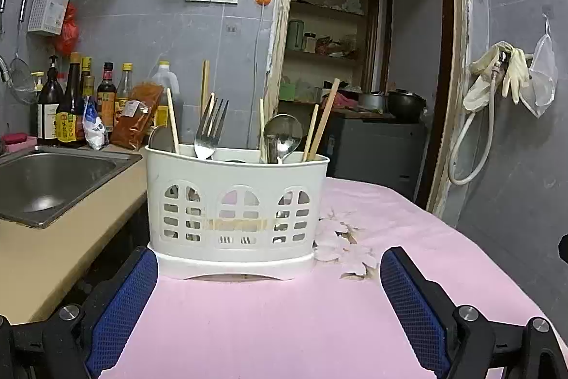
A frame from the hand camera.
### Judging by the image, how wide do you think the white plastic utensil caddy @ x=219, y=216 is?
17.3 cm

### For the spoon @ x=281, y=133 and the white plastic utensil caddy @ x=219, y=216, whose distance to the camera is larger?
The spoon

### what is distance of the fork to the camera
30.7 cm

